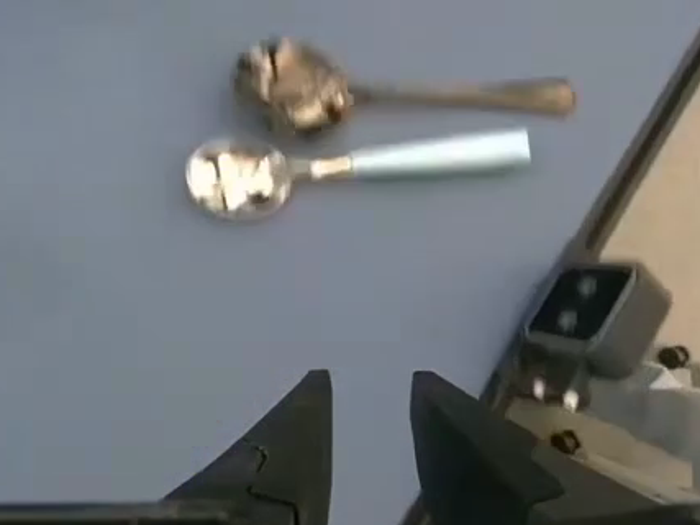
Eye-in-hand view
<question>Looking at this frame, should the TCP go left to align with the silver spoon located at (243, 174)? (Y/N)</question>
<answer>Y</answer>
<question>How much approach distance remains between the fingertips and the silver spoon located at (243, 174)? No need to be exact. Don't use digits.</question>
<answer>one hundred twenty-three millimetres</answer>
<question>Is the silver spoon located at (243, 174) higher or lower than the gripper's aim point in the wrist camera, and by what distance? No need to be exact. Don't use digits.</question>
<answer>up by thirty millimetres</answer>
